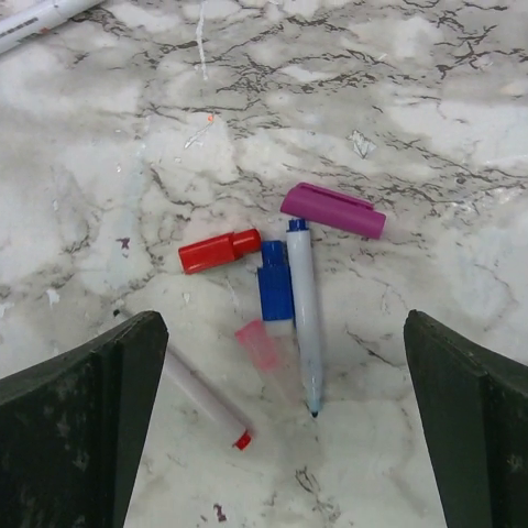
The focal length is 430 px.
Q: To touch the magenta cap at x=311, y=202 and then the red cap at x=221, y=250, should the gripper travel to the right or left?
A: left
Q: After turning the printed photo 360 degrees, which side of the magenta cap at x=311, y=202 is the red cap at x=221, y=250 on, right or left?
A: left
